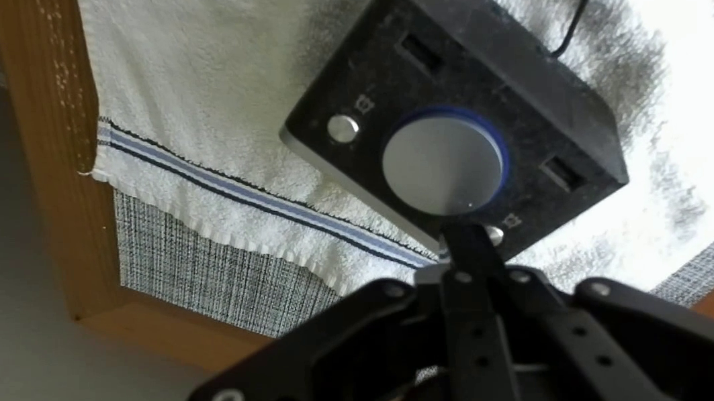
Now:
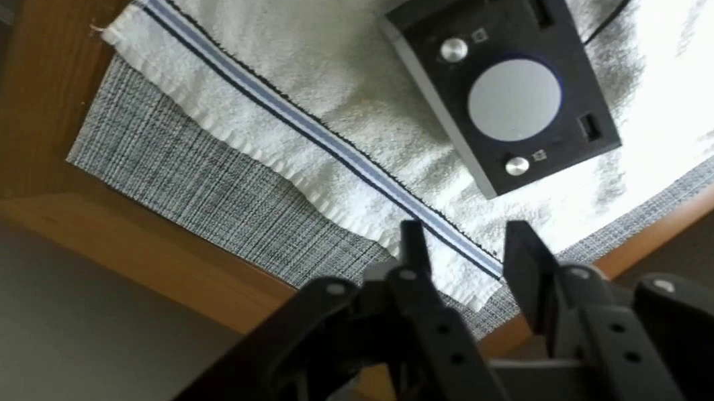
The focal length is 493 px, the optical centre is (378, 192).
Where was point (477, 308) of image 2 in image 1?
hidden
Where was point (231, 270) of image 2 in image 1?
hidden
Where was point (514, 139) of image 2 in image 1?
[467, 210]
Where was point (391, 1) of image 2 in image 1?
[314, 67]
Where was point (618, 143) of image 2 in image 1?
[617, 184]
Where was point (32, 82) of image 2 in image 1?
[70, 225]
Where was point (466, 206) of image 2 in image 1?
hidden
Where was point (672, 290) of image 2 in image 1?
on the gripper
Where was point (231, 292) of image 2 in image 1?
hidden
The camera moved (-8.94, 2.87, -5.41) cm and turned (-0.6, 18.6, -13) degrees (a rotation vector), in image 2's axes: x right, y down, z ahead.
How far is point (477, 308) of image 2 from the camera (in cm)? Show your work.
Same point in image 1: hidden, so can't triangulate
Estimated depth ≈ 38.9 cm
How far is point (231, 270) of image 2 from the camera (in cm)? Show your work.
Same point in image 1: hidden, so can't triangulate
Estimated depth ≈ 38.1 cm
